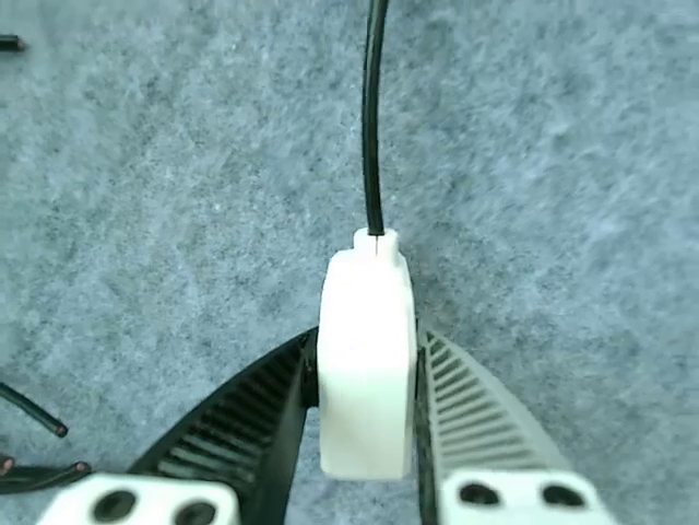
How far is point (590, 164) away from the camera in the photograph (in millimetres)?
113

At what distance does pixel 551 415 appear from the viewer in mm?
134

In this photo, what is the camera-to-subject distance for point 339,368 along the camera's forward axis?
10.5cm

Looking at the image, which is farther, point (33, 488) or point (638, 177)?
point (33, 488)

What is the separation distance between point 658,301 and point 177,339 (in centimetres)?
12.7

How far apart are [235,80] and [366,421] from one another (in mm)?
85

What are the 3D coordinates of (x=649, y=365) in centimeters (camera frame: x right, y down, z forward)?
(7.6, 2.6, 12.6)

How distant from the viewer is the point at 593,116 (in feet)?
0.361

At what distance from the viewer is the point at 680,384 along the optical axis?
12.6cm

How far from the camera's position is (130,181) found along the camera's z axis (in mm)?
130

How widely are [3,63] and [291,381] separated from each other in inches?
4.30

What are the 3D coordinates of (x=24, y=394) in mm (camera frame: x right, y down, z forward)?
(-103, 41, 157)

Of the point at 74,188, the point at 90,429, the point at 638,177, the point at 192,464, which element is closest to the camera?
the point at 192,464

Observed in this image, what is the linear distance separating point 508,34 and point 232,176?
72mm

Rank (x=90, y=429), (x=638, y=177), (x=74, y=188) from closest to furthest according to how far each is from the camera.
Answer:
(x=638, y=177) < (x=74, y=188) < (x=90, y=429)

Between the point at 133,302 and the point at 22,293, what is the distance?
0.035 m

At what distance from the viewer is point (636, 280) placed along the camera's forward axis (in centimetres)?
11.9

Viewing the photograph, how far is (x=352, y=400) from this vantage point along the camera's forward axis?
0.350ft

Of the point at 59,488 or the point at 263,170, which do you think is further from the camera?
the point at 59,488

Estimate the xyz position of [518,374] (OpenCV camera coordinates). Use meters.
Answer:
(0.045, 0.029, 0.131)

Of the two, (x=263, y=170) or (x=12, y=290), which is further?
(x=12, y=290)

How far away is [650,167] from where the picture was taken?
11.2 centimetres

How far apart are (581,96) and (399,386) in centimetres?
7.5
